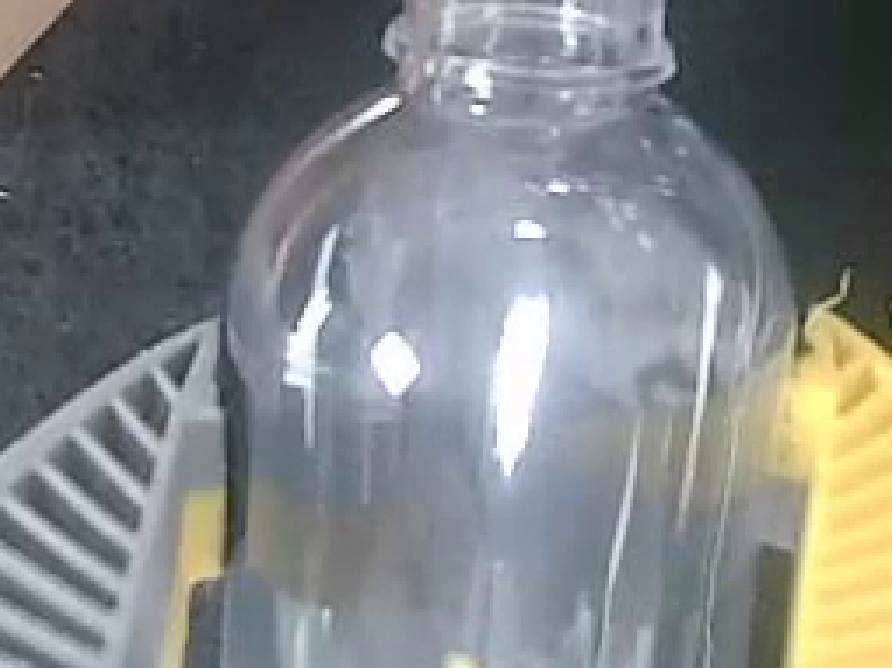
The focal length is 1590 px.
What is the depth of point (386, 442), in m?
0.113
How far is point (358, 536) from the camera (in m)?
0.115
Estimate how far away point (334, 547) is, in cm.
11.5
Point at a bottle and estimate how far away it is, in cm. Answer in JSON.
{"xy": [508, 309], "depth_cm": 11.2}
